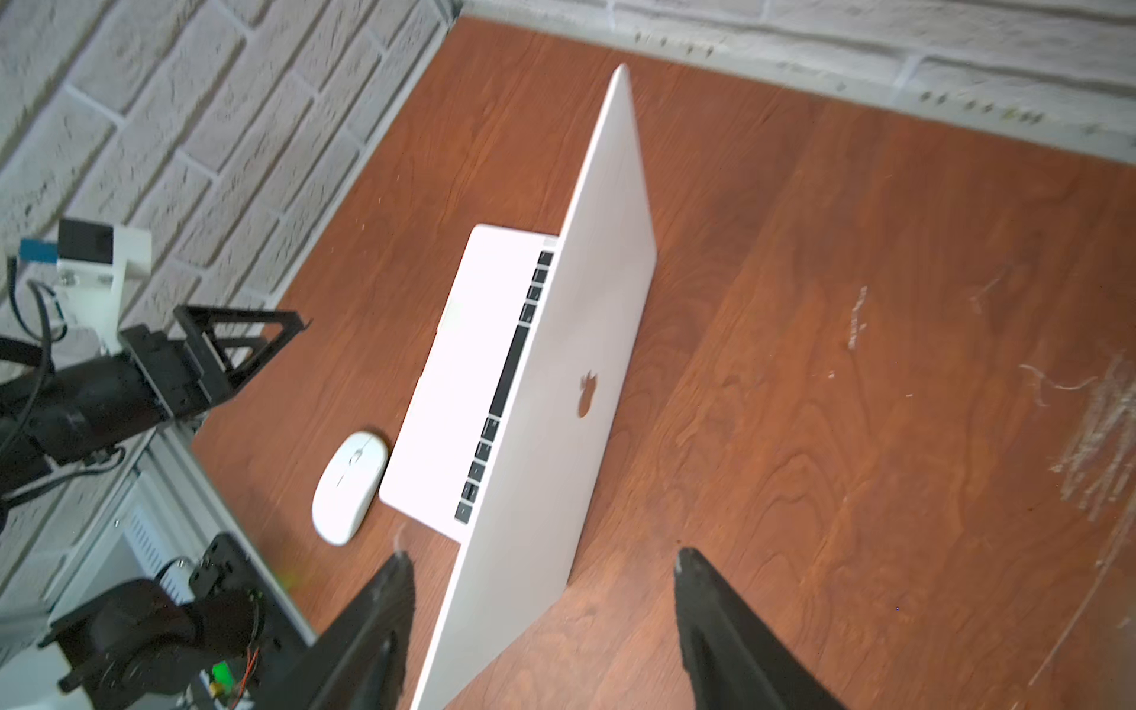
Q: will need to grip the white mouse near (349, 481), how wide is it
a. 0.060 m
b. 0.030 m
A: a
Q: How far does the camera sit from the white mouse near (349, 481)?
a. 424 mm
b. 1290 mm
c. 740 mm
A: a
